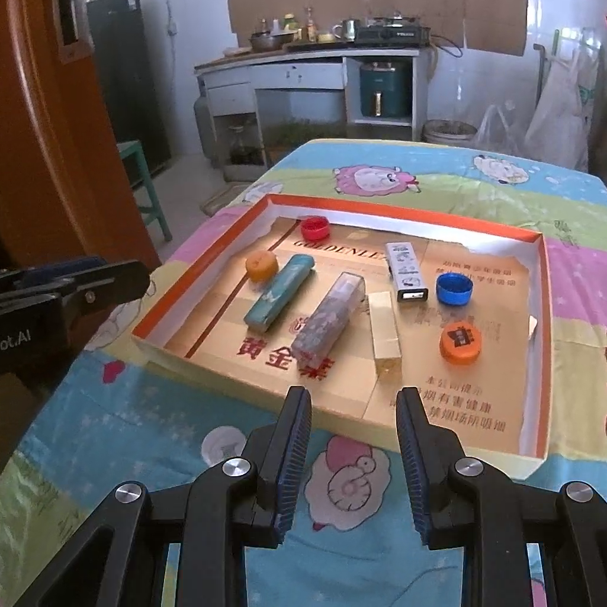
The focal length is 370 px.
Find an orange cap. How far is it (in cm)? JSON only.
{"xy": [459, 344], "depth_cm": 24.8}
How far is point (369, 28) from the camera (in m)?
1.29
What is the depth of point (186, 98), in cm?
223.8
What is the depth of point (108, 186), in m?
0.28
